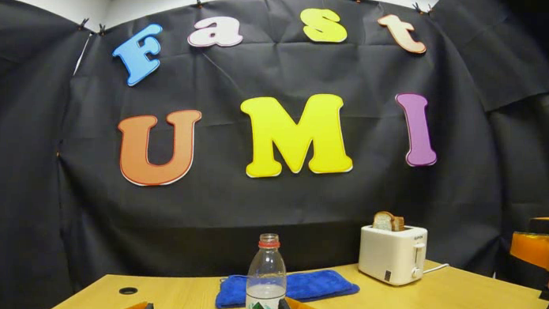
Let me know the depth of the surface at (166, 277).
Estimated at 61.7 cm.

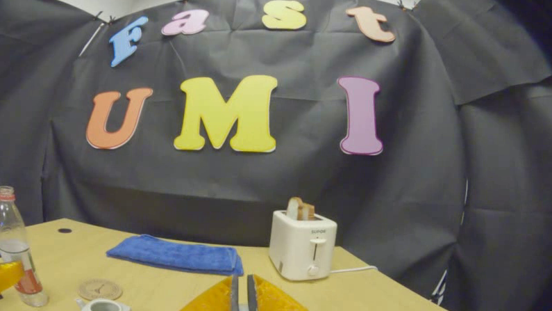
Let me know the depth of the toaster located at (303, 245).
Estimated at 45.5 cm.

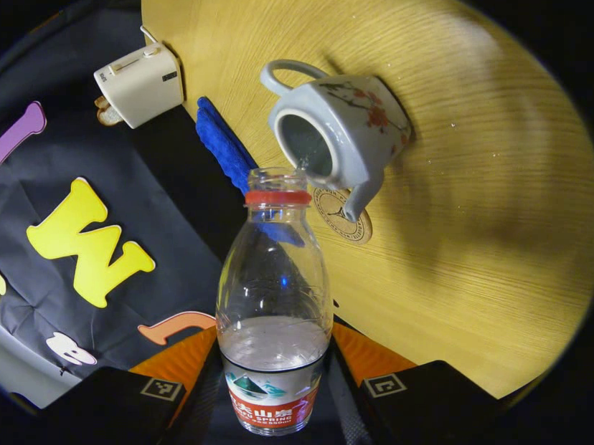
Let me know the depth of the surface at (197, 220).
Estimated at 54.8 cm.

